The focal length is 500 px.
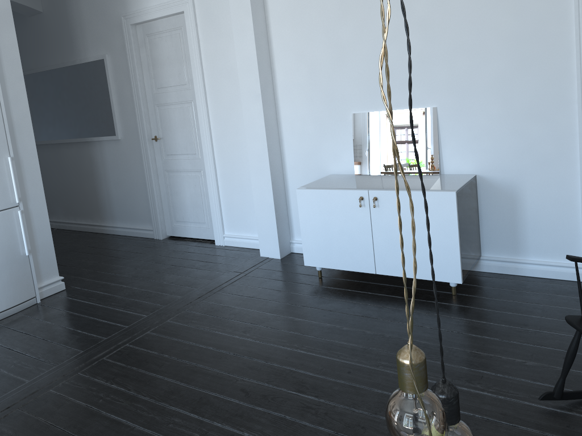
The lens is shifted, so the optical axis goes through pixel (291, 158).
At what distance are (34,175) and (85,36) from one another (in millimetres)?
2232

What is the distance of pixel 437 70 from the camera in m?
3.64

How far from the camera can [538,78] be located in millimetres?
3296

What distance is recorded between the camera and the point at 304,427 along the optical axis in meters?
2.21

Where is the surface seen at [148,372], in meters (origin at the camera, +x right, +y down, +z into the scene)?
(-0.80, 1.20, 2.82)

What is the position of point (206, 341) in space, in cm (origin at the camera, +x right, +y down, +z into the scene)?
(-52, 114, 310)

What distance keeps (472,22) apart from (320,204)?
167 cm

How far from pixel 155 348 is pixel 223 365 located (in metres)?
0.53

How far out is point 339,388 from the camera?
2467 mm

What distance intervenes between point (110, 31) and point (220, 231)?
2.51 m

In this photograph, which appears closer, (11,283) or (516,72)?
(516,72)

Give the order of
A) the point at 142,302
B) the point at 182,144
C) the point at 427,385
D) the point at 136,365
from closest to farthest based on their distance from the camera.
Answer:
the point at 427,385 < the point at 136,365 < the point at 142,302 < the point at 182,144

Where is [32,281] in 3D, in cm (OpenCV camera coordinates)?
(-208, 99, 403)

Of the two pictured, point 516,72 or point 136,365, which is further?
point 516,72

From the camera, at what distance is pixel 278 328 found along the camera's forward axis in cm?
316

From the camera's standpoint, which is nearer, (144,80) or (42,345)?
(42,345)

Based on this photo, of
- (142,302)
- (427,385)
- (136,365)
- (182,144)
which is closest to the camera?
(427,385)

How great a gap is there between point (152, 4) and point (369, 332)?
383 centimetres

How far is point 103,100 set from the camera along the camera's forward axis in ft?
18.8

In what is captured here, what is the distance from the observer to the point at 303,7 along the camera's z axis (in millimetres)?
4149

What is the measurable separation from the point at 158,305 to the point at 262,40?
232 centimetres

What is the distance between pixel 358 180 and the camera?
7.11 m

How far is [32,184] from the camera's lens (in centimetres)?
411
